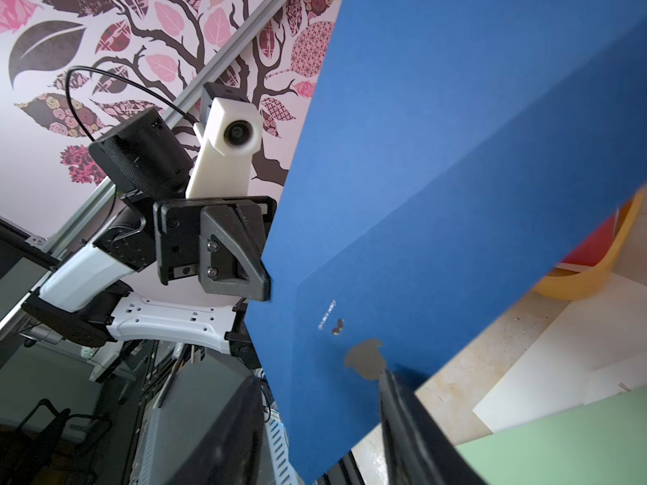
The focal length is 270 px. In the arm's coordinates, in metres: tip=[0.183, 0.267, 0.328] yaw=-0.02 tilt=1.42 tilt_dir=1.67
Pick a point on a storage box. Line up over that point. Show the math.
Storage box: pixel (586, 281)
Where the gripper would land: (363, 416)
Gap right in the image ≈ 0.155 m
Gap up in the image ≈ 0.156 m
Image right, in the arm's axes = (cos(yaw), sin(yaw)) = (cos(-0.02), sin(-0.02)) = (1.000, -0.020)
Image up, in the arm's axes = (-sin(yaw), cos(yaw)) = (0.020, 1.000)
Move = gap right × image right + gap up × image up = 0.155 × (1.000, -0.020) + 0.156 × (0.020, 1.000) = (0.158, 0.153) m
Target = tip + move = (0.183, 0.267) + (0.158, 0.153) = (0.341, 0.420) m
Distance to move = √(0.158² + 0.153²) = 0.220 m
Lined up before the move (within 0.02 m)? 0.220 ≥ 0.02, so no
